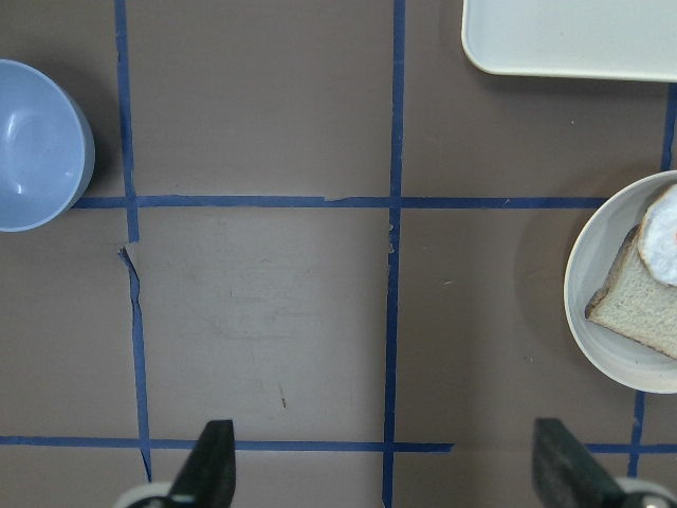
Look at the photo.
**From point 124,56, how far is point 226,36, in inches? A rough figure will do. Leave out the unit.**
4

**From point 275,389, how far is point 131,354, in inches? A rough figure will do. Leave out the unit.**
6

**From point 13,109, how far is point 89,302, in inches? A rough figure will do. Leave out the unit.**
7

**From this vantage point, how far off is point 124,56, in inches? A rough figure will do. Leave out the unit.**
17

